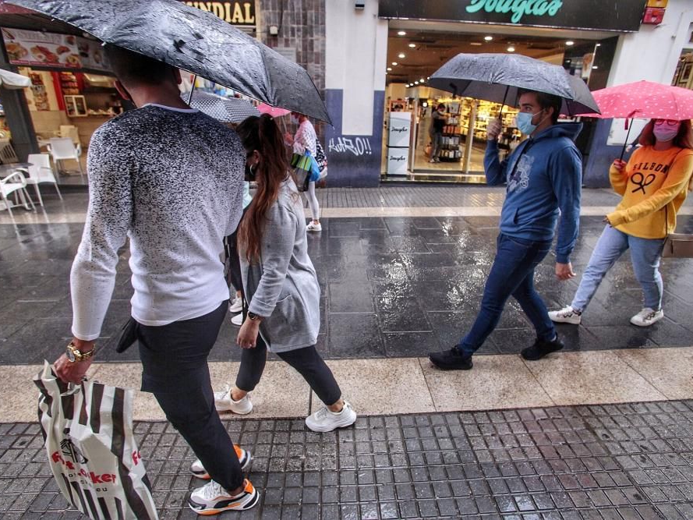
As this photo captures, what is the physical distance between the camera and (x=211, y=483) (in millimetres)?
2046

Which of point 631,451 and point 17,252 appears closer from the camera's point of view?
point 631,451

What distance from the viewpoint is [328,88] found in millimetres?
8690

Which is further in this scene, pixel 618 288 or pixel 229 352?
pixel 618 288

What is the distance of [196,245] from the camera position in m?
1.47

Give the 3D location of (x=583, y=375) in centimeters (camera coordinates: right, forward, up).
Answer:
(175, 306, -85)

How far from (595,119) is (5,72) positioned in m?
11.4

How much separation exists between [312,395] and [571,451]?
159cm

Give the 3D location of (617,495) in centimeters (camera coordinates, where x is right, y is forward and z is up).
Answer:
(139, 211, -120)

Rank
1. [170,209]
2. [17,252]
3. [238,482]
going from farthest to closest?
[17,252]
[238,482]
[170,209]

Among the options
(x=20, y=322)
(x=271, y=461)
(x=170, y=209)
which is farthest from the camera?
(x=20, y=322)

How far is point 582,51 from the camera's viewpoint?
31.6 feet

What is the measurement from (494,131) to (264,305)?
80.1 inches

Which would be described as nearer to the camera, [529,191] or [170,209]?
[170,209]

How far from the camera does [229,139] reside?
152 cm

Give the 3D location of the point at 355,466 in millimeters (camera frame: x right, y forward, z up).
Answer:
(52, 2288, -1128)

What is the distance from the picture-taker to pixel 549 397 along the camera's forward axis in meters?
2.82

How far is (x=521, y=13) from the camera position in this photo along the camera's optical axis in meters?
8.34

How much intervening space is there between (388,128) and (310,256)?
6250mm

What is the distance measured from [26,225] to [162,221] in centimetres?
671

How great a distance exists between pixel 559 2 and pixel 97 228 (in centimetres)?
1002

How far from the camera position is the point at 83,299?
134cm

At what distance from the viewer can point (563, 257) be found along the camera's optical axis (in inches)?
106
